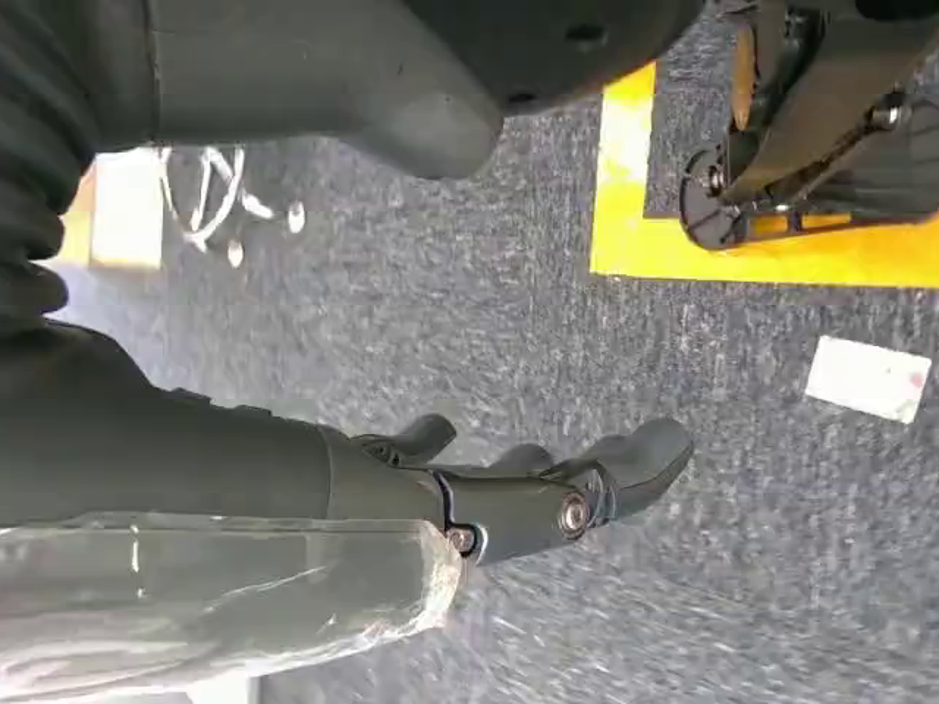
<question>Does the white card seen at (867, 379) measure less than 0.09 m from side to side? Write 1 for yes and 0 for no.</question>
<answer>1</answer>
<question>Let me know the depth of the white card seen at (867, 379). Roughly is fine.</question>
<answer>~52 cm</answer>
